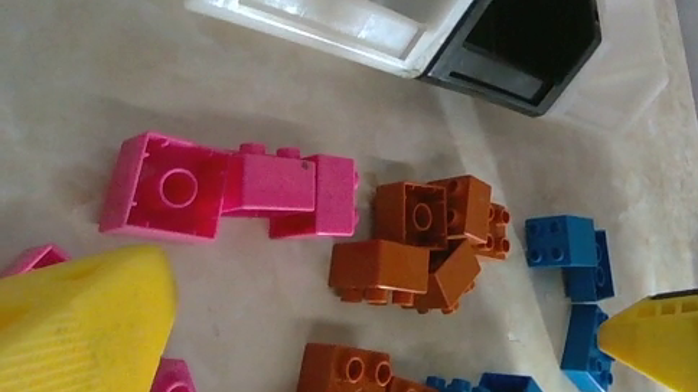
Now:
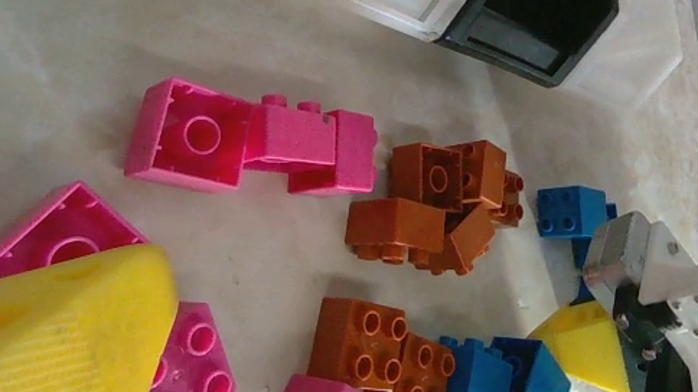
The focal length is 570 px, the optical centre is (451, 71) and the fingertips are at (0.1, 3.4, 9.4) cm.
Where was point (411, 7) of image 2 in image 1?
[391, 46]
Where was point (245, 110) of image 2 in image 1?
[223, 160]
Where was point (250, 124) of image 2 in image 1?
[227, 174]
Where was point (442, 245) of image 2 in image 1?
[426, 285]
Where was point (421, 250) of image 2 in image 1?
[405, 291]
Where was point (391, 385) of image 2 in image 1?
out of view
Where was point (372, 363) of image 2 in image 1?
out of view
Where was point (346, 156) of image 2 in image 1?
[326, 201]
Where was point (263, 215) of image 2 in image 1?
[243, 263]
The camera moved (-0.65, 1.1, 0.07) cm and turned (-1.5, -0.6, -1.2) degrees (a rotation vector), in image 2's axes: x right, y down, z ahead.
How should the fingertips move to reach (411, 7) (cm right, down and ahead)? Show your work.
Match in image 1: (391, 46)
Lens distortion: small
Without the rotation = (391, 46) rotated by (1.5, 0.6, 1.2) degrees = (398, 30)
Shift in y = 30 - 7 = 23 px
Pixels from centre = 30 - 71 = -41 px
Depth = (focal length * move down - pixels from centre * move ahead) / shift = (570 * 1.1 - (-41) * 0.07) / 23 = (627 - (-2.87)) / 23 = 629.87 / 23 = 27.4 cm
Right of the camera = (x - centre x) * depth / focal length = (411 - 451) * 27.4 / 570 = -1.9 cm
Down from the camera = (y - centre y) * depth / focal length = (7 - 71) * 27.4 / 570 = -3.1 cm
Offset = (right, down, depth) - fingertips = (-1.9, -3.1, 27.4) - (0.1, 3.4, 9.4) = (-2.0, -6.5, 18.0) cm
Would the fingertips close on that exact spot? no
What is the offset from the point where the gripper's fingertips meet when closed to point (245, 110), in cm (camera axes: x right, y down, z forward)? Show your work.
Match in image 1: (223, 160)
Lens distortion: small
Without the rotation = (223, 160) rotated by (1.5, 0.6, 1.2) degrees = (229, 140)
Shift in y = 140 - 110 = 30 px
Pixels from centre = 140 - 71 = 69 px
Depth = (focal length * move down - pixels from centre * move ahead) / shift = (570 * 1.1 - 69 * 0.07) / 30 = (627 - 4.83) / 30 = 622.17 / 30 = 20.7 cm
Right of the camera = (x - centre x) * depth / focal length = (245 - 451) * 20.7 / 570 = -7.5 cm
Down from the camera = (y - centre y) * depth / focal length = (110 - 71) * 20.7 / 570 = 1.4 cm
Offset = (right, down, depth) - fingertips = (-7.5, 1.4, 20.7) - (0.1, 3.4, 9.4) = (-7.6, -2.0, 11.3) cm
Would the fingertips close on that exact spot? no
